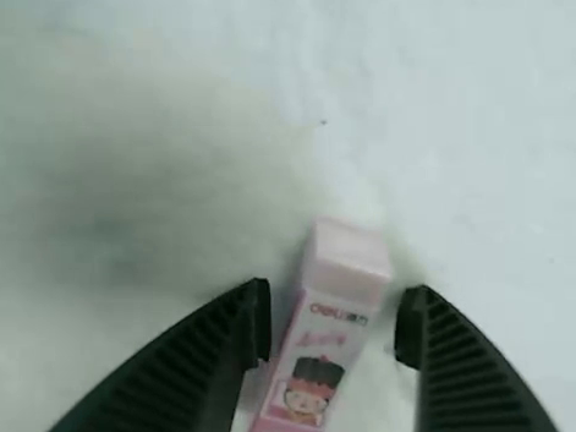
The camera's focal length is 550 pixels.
I'd like the distance from the camera to the small pink rectangular eraser seen at x=321, y=348.
a. 6.3 centimeters
b. 12.6 centimeters
b
Please report the distance between the lens and point x=341, y=32.
a. 23.0 centimeters
b. 11.3 centimeters
c. 46.7 centimeters
d. 94.9 centimeters
b
distance camera point x=566, y=409
a. 8.5 centimeters
b. 15.2 centimeters
b
What's the as-the-crow-flies distance from point x=372, y=291 to the small pink rectangular eraser seen at x=321, y=348 in centimetres?
1.8 centimeters
Checking: how far is point x=318, y=118 from my camera right now?
a. 12.0 centimeters
b. 5.7 centimeters
c. 2.7 centimeters
d. 25.3 centimeters
a
From where this photo was taken, how far away is point x=367, y=252?
a. 6.6 centimeters
b. 12.3 centimeters
c. 23.0 centimeters
d. 43.1 centimeters
b
